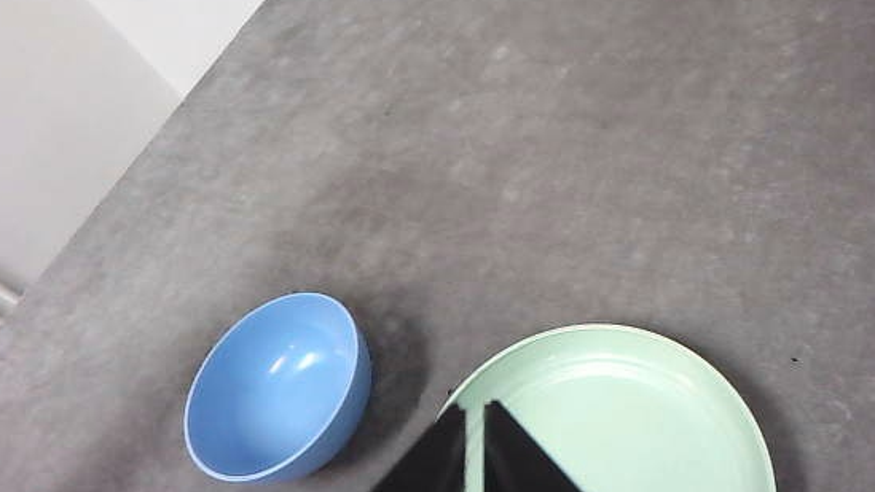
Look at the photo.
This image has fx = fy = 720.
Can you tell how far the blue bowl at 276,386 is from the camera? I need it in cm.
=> 53 centimeters.
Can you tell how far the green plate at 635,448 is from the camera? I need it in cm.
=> 41 centimeters.
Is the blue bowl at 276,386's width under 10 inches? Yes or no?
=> Yes.
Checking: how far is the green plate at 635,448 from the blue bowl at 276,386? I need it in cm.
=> 27 centimeters.
